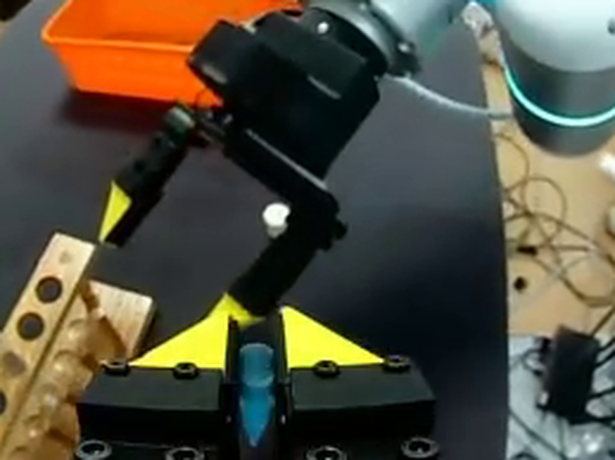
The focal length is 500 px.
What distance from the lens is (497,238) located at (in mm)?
458

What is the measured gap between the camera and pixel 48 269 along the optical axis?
325mm

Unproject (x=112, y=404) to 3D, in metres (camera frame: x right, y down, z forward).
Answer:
(-0.037, 0.036, 0.092)

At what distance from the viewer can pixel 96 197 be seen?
46.5 centimetres

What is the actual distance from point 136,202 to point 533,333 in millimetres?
1156

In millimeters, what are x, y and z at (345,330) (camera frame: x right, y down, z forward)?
(31, 83, 406)

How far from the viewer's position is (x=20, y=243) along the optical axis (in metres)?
0.43

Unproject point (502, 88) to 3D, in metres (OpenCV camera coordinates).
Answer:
(0.725, -0.486, 1.706)

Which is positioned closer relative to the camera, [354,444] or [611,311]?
[354,444]

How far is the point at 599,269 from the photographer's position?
51.24 inches

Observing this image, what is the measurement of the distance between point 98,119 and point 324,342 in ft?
1.61

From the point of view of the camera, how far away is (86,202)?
1.517ft

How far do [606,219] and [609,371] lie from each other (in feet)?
1.95

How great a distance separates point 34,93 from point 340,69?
0.47 metres

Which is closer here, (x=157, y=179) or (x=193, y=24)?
(x=157, y=179)

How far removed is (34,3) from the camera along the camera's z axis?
66.3 cm

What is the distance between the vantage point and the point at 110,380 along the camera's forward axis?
0.10 m

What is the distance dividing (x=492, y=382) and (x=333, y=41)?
0.967ft

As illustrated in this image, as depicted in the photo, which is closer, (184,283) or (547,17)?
(547,17)

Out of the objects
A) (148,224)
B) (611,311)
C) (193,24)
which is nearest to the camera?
(148,224)

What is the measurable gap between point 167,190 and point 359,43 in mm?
273

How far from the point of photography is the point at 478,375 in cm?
38.5

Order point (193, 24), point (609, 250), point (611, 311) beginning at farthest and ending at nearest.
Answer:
point (609, 250) > point (611, 311) > point (193, 24)
